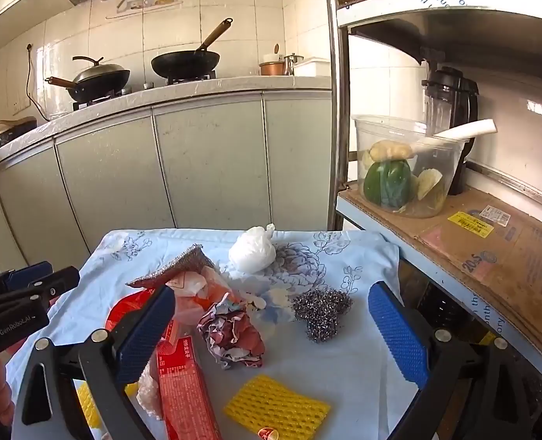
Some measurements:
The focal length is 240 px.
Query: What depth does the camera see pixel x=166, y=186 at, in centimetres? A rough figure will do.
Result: Pixel x=166, y=186 appears at a camera distance of 80 cm.
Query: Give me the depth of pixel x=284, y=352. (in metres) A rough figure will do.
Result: The depth of pixel x=284, y=352 is 0.23 m.
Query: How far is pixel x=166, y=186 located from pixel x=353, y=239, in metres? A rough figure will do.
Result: The actual distance between pixel x=166, y=186 and pixel x=353, y=239 is close to 0.69 m.
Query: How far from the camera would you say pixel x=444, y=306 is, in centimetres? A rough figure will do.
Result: The camera sees pixel x=444, y=306 at a depth of 50 cm.
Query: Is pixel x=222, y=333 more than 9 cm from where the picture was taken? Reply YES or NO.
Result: YES
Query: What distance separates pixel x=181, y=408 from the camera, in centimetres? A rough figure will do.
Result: The distance between the lens and pixel x=181, y=408 is 15 cm.
